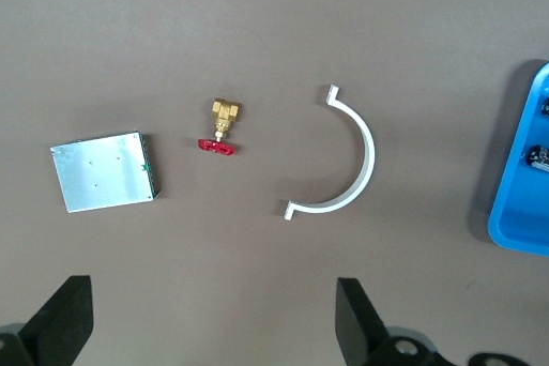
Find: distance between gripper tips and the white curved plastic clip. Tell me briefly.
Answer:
The gap is 44.5cm.
